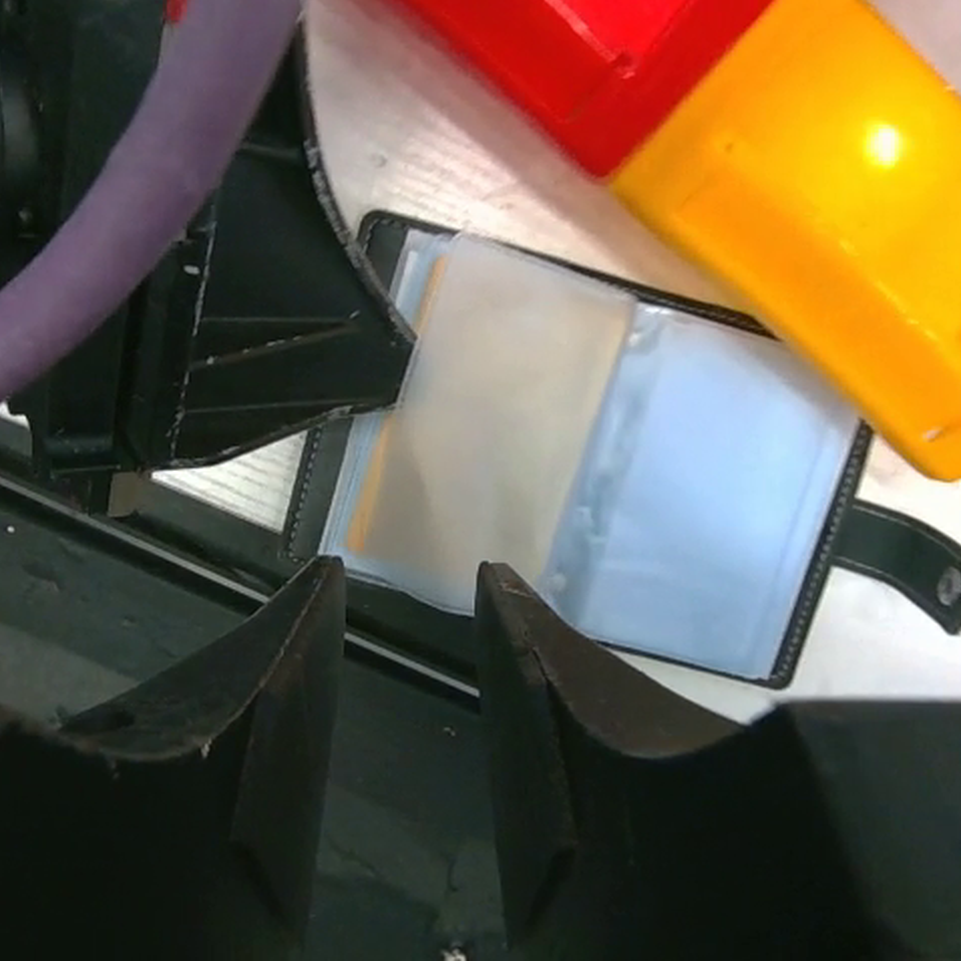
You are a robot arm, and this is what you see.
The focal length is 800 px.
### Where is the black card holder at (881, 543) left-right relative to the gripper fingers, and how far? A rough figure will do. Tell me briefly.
Roughly 0.14 m to the right.

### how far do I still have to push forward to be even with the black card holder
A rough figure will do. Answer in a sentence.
It's 0.05 m.

